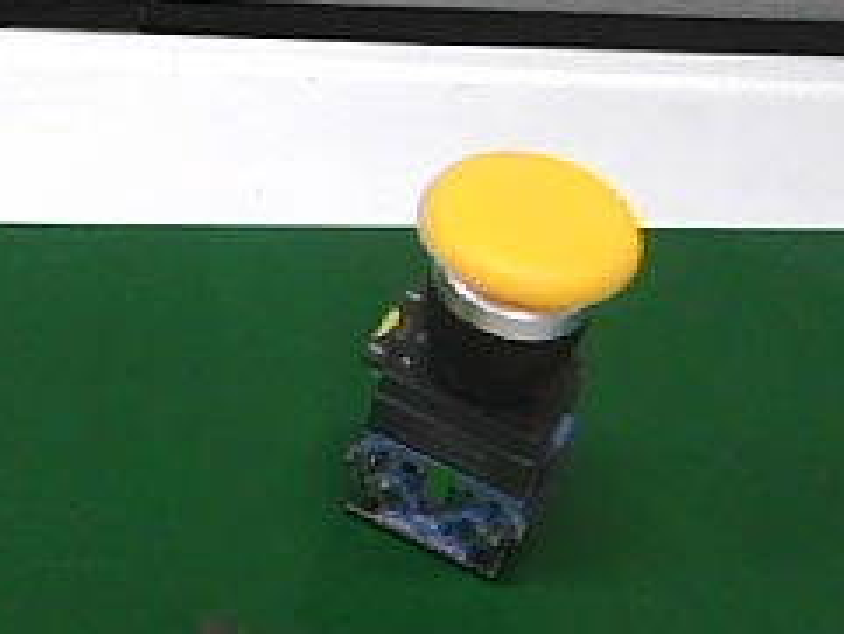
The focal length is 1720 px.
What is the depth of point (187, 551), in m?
0.333
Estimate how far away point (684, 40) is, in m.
0.604
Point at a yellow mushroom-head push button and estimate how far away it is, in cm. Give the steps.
Position in the image: (527, 239)
Opposite edges: (410, 537), (559, 159)
Size in the image = √((559 - 410)² + (537 - 159)²) = 406 px
True size ≈ 7.8 cm
Depth = focal length · true size / size in the image = 1720 · 7.8 / 406 = 33.0 cm
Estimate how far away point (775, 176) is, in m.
0.556
